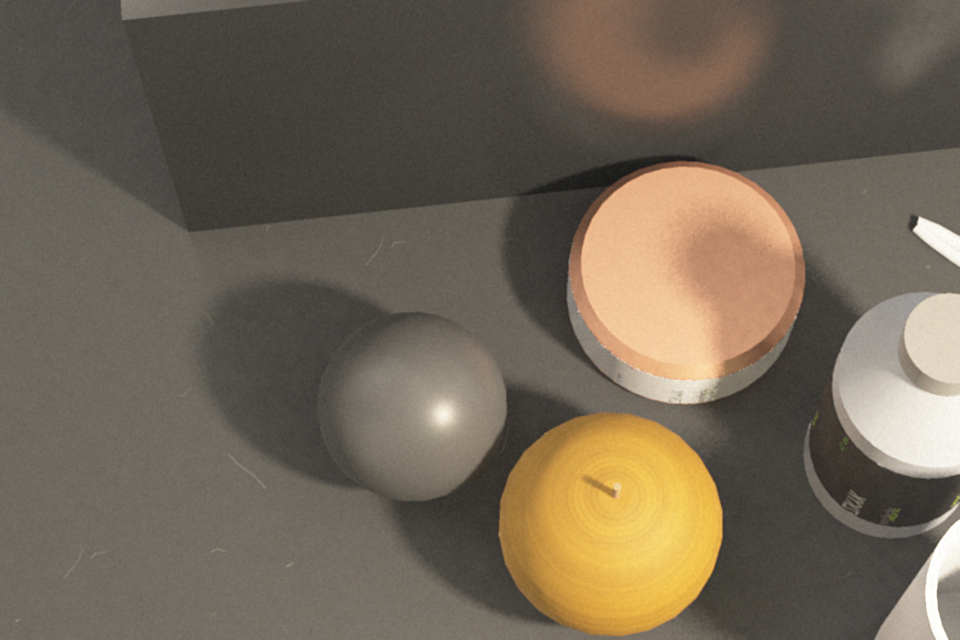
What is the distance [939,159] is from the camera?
0.886m

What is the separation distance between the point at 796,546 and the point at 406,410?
156mm

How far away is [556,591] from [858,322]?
0.441ft

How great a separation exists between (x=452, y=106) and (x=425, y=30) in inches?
2.30

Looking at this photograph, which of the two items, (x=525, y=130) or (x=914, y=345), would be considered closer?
(x=914, y=345)

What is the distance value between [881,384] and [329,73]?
20.7 centimetres

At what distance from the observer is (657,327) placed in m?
0.825

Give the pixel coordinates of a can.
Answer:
(684, 282)

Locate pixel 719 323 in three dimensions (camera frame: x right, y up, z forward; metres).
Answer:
(0.085, -0.001, 0.826)

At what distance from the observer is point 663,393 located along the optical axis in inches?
33.04

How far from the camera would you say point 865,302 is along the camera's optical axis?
34.09 inches

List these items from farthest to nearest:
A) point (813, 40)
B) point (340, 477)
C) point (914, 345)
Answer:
point (340, 477), point (813, 40), point (914, 345)

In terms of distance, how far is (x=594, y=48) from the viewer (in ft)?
2.538

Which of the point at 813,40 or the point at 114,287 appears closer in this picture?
the point at 813,40

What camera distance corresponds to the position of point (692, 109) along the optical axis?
827mm

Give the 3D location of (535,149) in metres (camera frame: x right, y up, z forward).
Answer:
(0.020, 0.062, 0.844)

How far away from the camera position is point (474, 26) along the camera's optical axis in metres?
0.749

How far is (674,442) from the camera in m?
0.786
